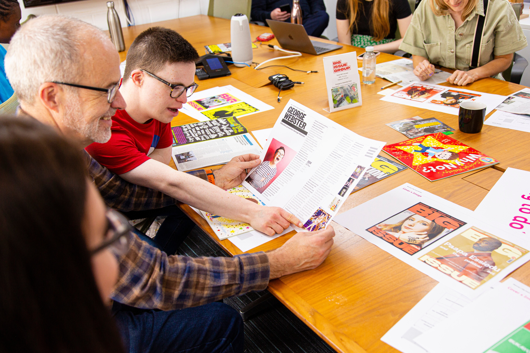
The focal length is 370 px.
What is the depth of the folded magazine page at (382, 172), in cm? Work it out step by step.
Edge pixels: (352, 191), (406, 166)
Real size ≈ 20.2 cm
Size in the image = √((406 − 352)² + (191 − 166)²) = 60 px
Distance = focal length × real size ÷ size in the image = 370 × 20.2 ÷ 60 = 124.6 cm
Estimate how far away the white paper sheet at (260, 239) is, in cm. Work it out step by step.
Edge pixels: (234, 245), (291, 226)
Real size ≈ 17.0 cm
Size in the image = √((291 − 234)² + (245 − 226)²) = 60 px
Distance = focal length × real size ÷ size in the image = 370 × 17.0 ÷ 60 = 104.8 cm
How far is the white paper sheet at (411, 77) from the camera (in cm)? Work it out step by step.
Edge pixels: (384, 78), (451, 74)
Real size ≈ 36.5 cm
Size in the image = √((451 − 384)² + (78 − 74)²) = 67 px
Distance = focal length × real size ÷ size in the image = 370 × 36.5 ÷ 67 = 201.6 cm
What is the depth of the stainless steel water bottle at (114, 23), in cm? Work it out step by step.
Edge pixels: (109, 1), (119, 51)
Real size ≈ 39.6 cm
Size in the image = √((119 − 109)² + (51 − 1)²) = 51 px
Distance = focal length × real size ÷ size in the image = 370 × 39.6 ÷ 51 = 287.3 cm
